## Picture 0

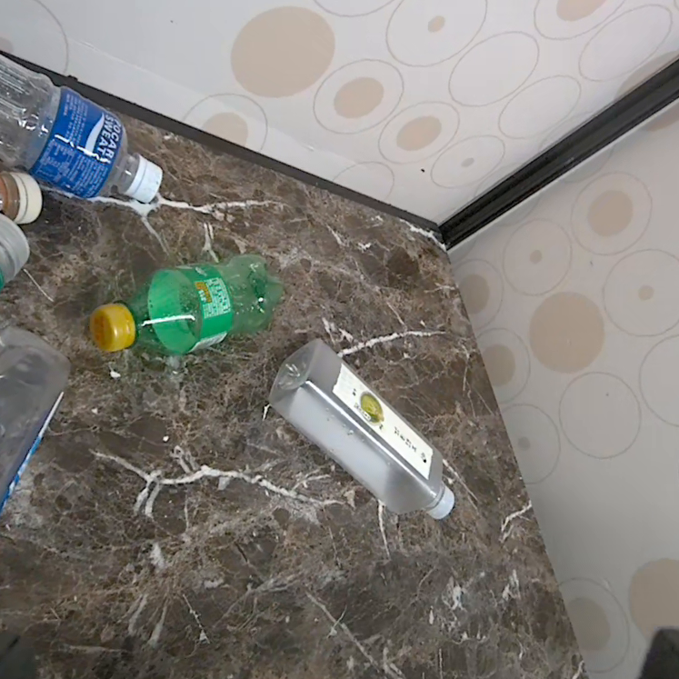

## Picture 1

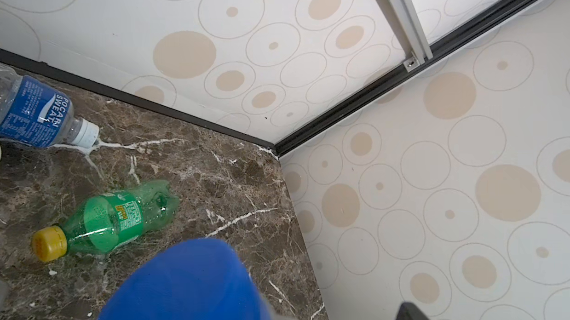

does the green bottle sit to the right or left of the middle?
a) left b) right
a
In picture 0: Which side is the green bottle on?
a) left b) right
a
